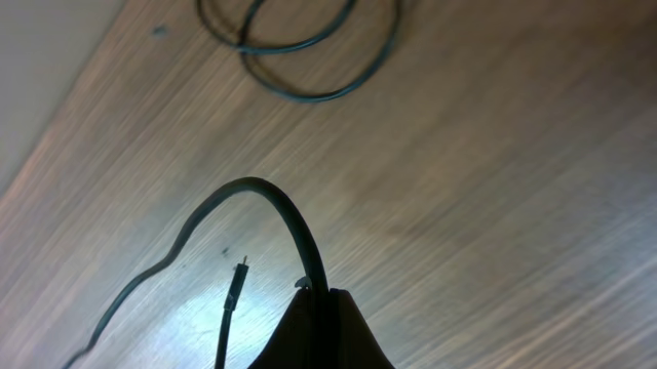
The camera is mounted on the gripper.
how far between point (426, 121) and point (618, 59)
Measure in millimetres. Number only.
Answer: 134
Estimate how far from the lens point (426, 121) is. Measure in millimetres. Number only.
Answer: 269
I want to know how far point (559, 152) is from the camera. Measure in millimetres. Number only.
Answer: 241
Estimate how far from the lens point (625, 141) is. Measure in millimetres. Number only.
Answer: 229
Distance to point (205, 104) exceeds distance to point (494, 289) by how much (millimetres)? Number only.
Answer: 78
How far is it from point (205, 104) over to point (559, 152) (millimetres)? Number only.
Answer: 311
